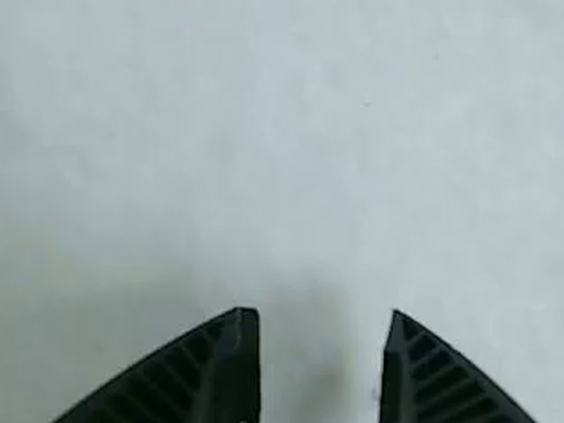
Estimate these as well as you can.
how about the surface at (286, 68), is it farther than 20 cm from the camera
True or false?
False

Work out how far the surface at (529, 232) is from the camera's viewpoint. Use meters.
0.141 m

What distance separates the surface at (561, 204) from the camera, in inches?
5.6 in

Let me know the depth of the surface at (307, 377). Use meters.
0.139 m

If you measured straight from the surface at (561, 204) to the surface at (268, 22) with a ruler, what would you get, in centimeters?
6.1 cm

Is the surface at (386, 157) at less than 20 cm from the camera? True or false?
True

